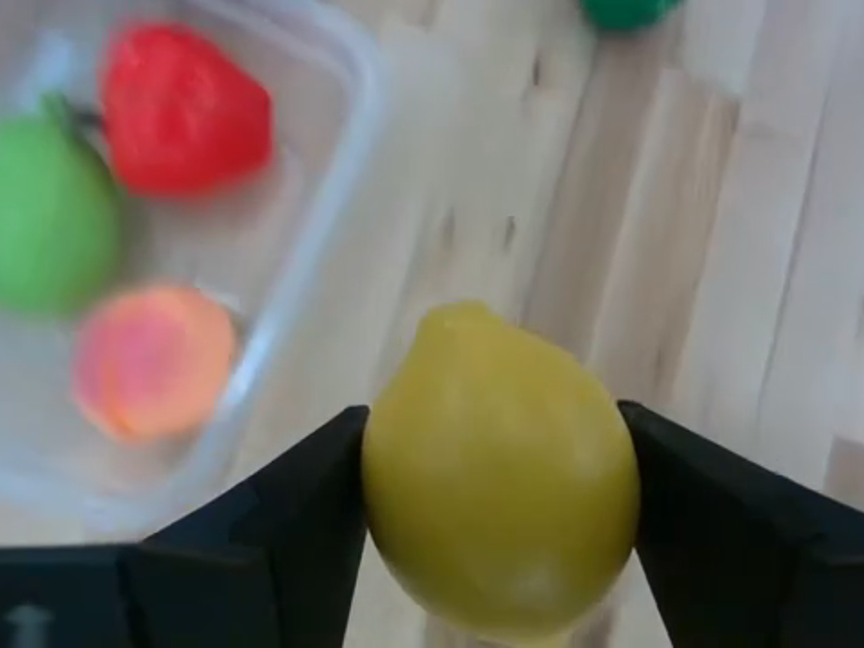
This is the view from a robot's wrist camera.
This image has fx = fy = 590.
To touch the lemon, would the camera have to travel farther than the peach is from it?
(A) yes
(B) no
B
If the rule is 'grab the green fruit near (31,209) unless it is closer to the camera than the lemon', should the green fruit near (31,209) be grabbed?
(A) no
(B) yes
B
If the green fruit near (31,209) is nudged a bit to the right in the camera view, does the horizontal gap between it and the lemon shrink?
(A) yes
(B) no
A
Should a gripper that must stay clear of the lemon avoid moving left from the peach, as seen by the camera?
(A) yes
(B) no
B
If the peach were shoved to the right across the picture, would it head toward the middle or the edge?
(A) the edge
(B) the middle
B
